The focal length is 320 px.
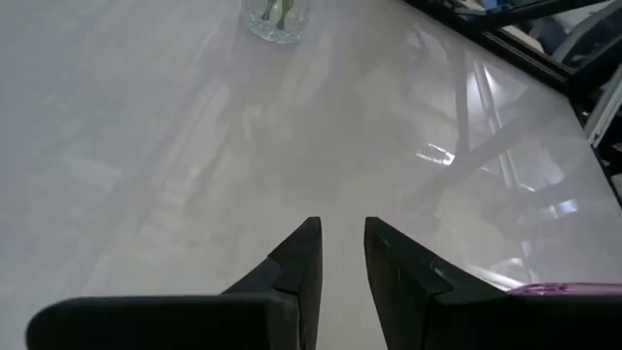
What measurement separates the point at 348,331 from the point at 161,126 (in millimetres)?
177

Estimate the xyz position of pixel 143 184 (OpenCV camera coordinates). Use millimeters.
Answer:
(-101, 4, 184)

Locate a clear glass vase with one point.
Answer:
(277, 17)

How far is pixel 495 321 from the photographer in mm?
40

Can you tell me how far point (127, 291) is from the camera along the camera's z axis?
0.155 metres

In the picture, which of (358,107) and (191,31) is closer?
(191,31)

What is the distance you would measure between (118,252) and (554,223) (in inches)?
15.92

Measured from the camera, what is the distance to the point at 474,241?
274 mm

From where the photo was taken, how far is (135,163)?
18.8cm

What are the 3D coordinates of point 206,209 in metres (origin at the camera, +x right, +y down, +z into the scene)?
(-0.066, 0.019, 0.192)

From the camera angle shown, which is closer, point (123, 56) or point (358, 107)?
point (123, 56)

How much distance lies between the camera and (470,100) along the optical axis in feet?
1.326

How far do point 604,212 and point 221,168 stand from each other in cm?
47.5

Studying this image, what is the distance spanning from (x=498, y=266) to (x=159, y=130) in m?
0.289

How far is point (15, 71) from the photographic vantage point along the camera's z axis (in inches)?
7.37

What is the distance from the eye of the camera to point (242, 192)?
8.17 inches

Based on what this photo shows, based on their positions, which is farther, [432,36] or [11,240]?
[432,36]

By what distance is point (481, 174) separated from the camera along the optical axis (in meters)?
0.330
